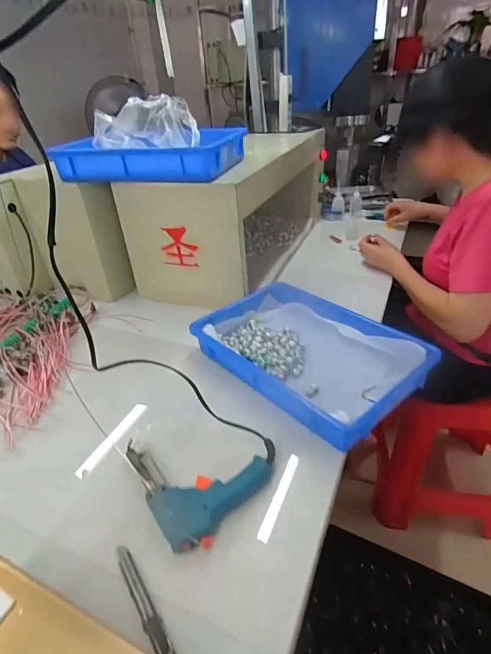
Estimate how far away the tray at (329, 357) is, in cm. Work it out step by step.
Edge pixels: (201, 317), (368, 437)
Actual size ≈ 36.2 cm
Apparent size = √((368 − 201)² + (437 − 317)²) = 206 px
Focal length ≈ 390 px
Depth = focal length × actual size ÷ apparent size = 390 × 36.2 ÷ 206 = 68.5 cm
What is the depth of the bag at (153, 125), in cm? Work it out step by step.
Edge pixels: (93, 123), (196, 121)
Actual size ≈ 22.8 cm
Apparent size = √((196 − 93)² + (123 − 121)²) = 103 px
Depth = focal length × actual size ÷ apparent size = 390 × 22.8 ÷ 103 = 86.3 cm
